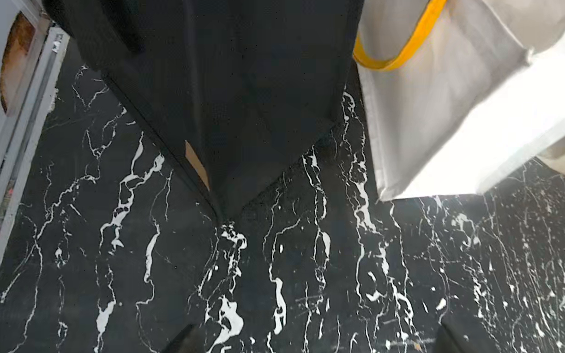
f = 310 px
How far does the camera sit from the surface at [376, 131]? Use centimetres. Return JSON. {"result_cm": 40.9}
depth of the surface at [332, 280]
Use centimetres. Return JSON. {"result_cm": 35.3}
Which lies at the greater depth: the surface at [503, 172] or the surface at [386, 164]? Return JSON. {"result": "surface at [386, 164]"}
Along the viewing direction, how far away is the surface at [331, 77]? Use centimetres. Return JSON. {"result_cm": 31.4}
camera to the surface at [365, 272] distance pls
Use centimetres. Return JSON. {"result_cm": 35.5}
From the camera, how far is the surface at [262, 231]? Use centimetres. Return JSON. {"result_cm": 37.2}
